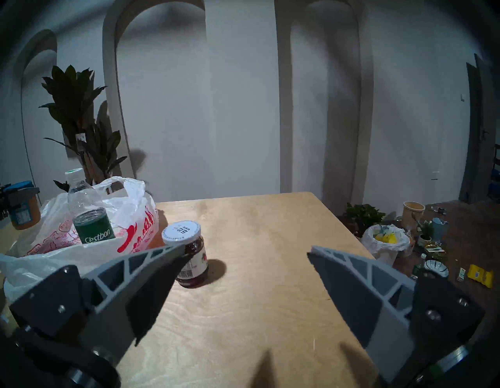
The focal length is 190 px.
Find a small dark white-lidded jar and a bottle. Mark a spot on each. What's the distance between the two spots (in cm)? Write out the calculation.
Small dark white-lidded jar: at (183, 232), depth ≈ 26.5 cm
Bottle: at (91, 221), depth ≈ 28.8 cm
Offset across the image ≈ 17.3 cm
Depth offset = 28.8 - 26.5 = 2.3 cm
Total distance = √(offset across the image² + depth offset²) = √(17.3² + 2.3²) = 17.5 cm
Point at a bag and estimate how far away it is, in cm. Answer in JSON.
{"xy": [384, 252], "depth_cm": 113.2}
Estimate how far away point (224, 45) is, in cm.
121.5
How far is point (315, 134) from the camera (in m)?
1.66
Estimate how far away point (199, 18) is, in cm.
127.1
